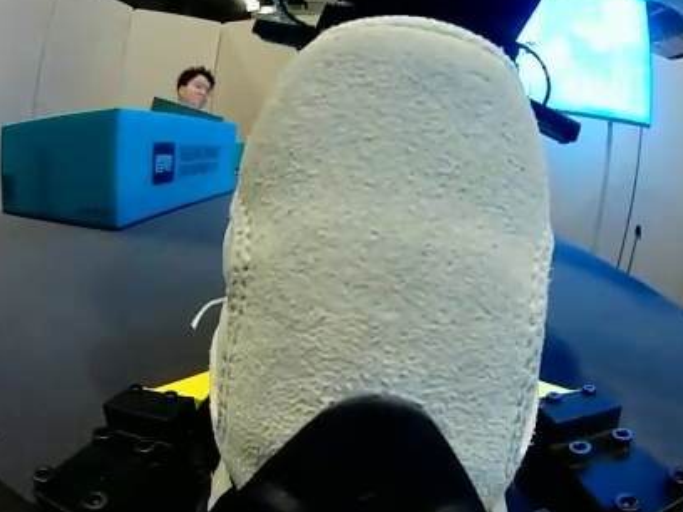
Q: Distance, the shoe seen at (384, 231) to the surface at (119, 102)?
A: Roughly 104.4 inches
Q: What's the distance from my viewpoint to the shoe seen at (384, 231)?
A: Roughly 2.0 inches
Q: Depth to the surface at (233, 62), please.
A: Roughly 95.9 inches
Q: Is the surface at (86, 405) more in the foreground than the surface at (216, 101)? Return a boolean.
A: True
